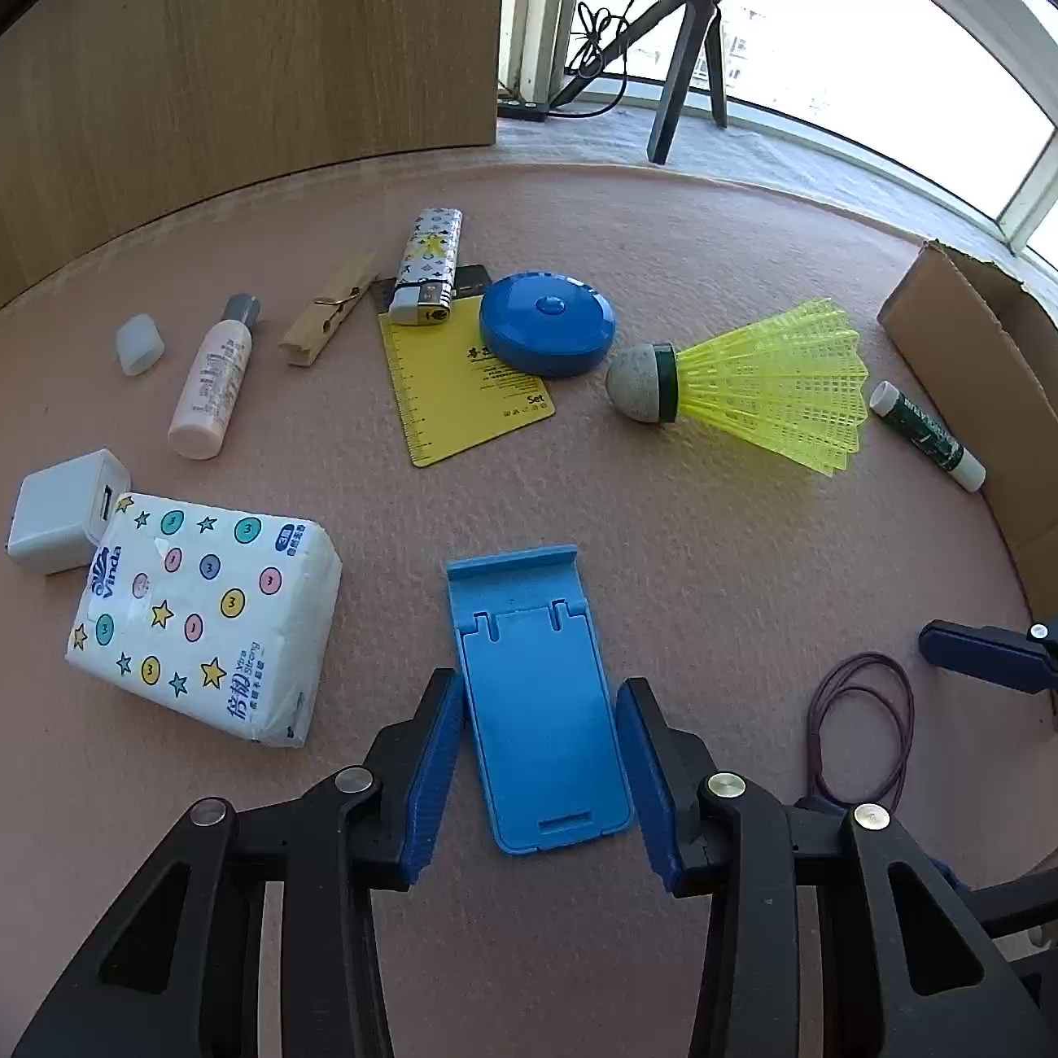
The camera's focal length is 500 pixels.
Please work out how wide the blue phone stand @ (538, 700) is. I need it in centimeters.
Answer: 3.6
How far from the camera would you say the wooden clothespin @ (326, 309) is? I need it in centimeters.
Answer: 16.0
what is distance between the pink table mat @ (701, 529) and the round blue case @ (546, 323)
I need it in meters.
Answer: 0.087
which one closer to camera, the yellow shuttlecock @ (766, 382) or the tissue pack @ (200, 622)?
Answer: tissue pack
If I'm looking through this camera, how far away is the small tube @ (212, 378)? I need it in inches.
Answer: 5.4
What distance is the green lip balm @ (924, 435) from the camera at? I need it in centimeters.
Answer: 17.3
